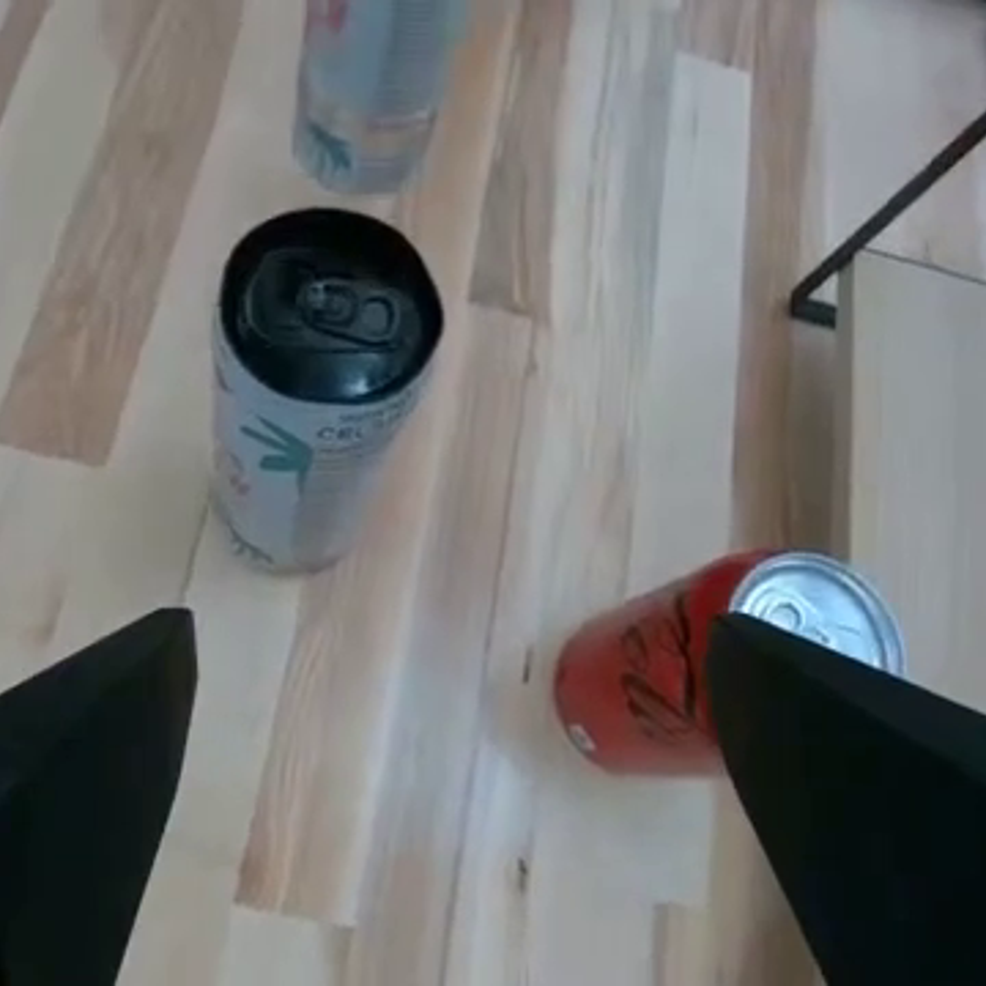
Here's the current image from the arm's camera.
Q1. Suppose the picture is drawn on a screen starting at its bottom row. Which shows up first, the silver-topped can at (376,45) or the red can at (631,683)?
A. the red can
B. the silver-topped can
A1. A

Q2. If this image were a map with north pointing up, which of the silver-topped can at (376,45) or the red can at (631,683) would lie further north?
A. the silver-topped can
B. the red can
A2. A

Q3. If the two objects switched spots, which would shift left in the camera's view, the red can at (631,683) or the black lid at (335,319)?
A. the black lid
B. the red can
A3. B

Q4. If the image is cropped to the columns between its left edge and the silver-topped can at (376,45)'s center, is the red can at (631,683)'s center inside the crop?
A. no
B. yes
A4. A

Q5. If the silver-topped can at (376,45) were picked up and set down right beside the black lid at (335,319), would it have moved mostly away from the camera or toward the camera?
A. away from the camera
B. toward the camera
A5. B

